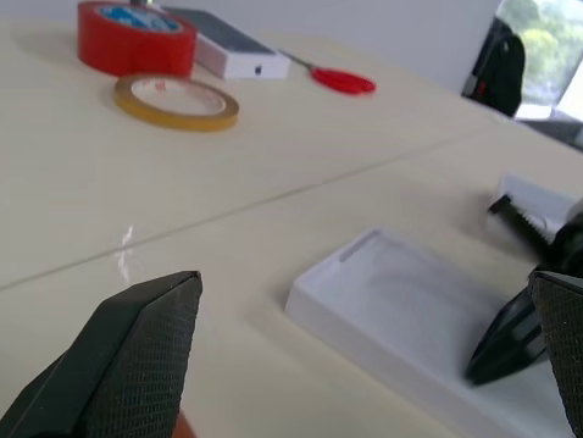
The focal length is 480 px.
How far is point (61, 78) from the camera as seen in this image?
425 mm

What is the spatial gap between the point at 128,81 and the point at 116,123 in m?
0.075

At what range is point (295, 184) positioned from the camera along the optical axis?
1.197ft

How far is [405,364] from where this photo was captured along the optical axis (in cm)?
22.0

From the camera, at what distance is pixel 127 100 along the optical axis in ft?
1.314

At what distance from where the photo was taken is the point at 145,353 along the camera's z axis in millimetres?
73

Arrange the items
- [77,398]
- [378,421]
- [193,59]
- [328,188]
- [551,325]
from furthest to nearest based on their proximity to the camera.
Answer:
[193,59] > [328,188] > [378,421] > [551,325] > [77,398]

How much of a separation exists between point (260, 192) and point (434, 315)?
0.147 m

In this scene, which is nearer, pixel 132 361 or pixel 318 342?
pixel 132 361

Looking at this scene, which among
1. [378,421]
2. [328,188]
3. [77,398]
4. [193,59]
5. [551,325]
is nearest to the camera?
[77,398]

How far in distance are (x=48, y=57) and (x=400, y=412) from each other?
1.445ft

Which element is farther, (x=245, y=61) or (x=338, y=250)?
(x=245, y=61)

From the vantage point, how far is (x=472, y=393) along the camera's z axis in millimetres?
219

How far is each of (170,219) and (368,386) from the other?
150mm

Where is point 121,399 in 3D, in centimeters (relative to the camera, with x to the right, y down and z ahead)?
(-2.3, 2.4, 6.5)

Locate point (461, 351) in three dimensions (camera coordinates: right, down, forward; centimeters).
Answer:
(8.8, 6.9, 24.1)

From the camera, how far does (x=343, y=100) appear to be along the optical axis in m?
0.590

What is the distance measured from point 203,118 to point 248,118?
0.059 metres

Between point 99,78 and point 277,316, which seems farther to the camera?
point 99,78

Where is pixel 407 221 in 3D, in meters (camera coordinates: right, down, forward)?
(0.087, 0.002, 0.355)

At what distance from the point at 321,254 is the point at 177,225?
86 millimetres

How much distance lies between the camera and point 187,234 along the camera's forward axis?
0.278 meters

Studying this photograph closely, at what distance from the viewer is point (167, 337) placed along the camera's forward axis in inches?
3.27
